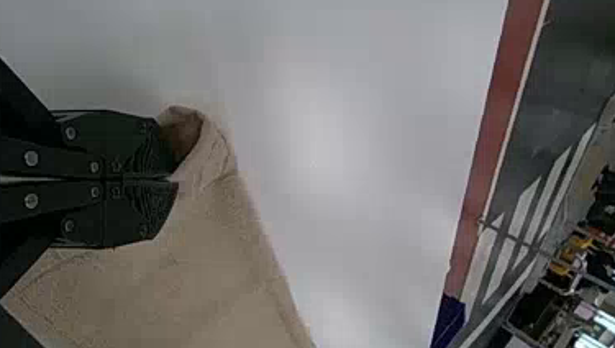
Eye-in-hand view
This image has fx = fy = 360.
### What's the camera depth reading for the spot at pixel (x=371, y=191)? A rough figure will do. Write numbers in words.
forty-four centimetres

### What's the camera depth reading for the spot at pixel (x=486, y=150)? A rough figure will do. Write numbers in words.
two hundred ninety-three centimetres

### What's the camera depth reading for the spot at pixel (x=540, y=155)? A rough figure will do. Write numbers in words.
four hundred nine centimetres

